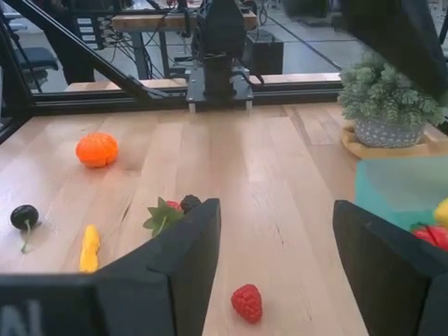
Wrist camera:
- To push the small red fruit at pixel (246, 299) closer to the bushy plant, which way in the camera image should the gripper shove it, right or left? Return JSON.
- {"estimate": "right"}
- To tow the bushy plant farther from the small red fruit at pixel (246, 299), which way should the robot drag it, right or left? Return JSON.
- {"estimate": "right"}
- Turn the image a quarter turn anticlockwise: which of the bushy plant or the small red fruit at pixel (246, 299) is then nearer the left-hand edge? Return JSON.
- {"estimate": "the bushy plant"}
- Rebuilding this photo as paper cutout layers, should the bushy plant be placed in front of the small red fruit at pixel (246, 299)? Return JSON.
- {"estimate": "no"}
